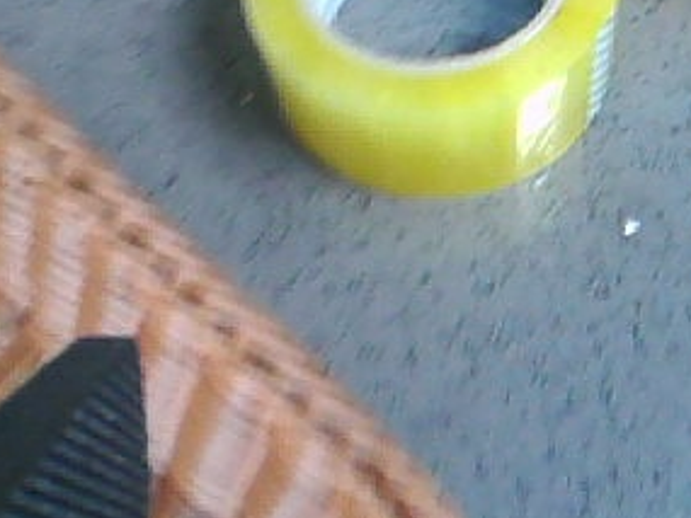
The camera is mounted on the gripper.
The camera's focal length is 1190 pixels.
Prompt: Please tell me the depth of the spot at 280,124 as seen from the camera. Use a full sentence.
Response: Looking through the camera, the spot at 280,124 is about 35.6 cm away.

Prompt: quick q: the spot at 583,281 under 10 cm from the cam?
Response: No

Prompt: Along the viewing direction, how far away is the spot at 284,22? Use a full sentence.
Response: The spot at 284,22 has a depth from the camera of 31.3 cm.

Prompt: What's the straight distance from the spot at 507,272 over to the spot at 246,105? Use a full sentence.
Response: As the crow flies, the spot at 507,272 to the spot at 246,105 is 9.5 cm.

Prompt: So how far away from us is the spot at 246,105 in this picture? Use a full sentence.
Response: In camera coordinates, the spot at 246,105 has a depth of 36.0 cm.

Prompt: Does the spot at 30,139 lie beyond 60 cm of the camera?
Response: No

